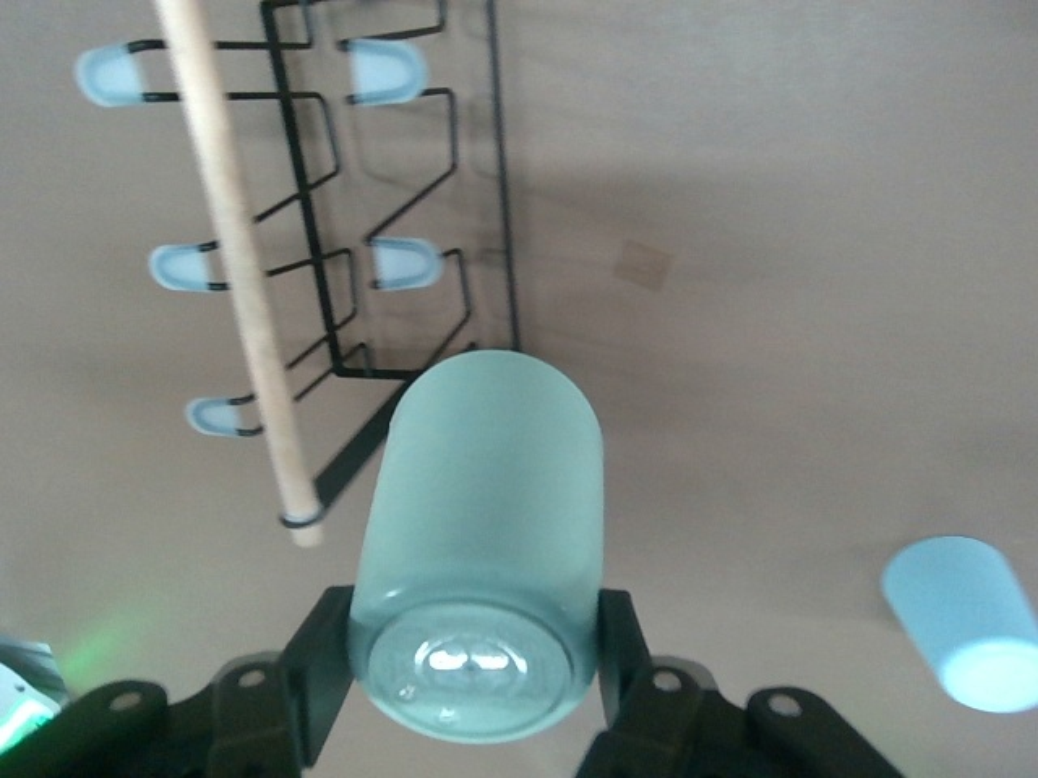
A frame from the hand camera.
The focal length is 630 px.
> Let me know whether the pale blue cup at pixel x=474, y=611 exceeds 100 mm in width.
No
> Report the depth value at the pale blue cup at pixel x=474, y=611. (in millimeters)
122 mm
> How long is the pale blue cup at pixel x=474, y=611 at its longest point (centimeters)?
10.2 cm
